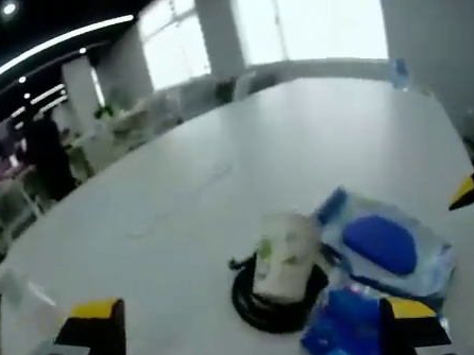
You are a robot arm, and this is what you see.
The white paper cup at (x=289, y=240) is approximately 5.6 cm in width.
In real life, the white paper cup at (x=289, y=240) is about 8.4 cm long.
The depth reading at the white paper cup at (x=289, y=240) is 21.1 cm.
